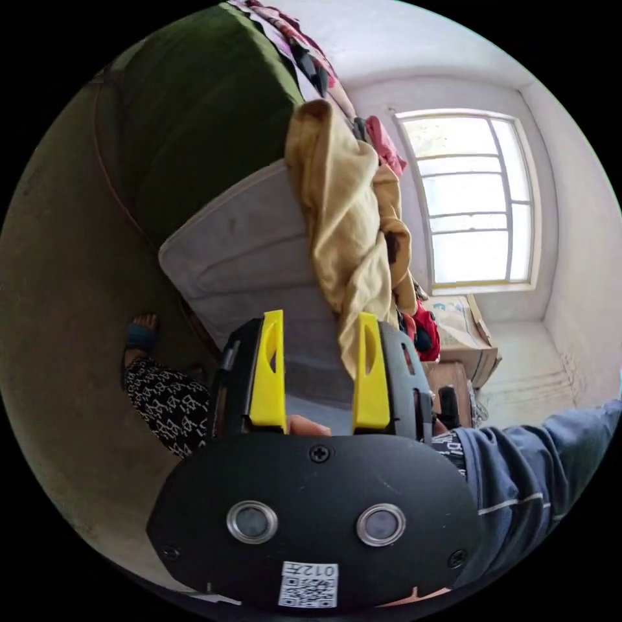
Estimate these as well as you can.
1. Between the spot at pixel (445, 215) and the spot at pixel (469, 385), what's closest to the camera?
The spot at pixel (469, 385)
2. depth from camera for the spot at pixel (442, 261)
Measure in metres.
2.15 m
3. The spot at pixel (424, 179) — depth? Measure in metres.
1.65 m
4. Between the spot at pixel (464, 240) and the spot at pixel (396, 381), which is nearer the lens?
The spot at pixel (396, 381)
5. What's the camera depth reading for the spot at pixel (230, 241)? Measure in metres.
0.26 m
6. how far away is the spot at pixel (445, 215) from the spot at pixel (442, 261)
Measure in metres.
0.66 m
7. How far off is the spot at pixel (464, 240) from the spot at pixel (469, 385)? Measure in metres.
1.90 m
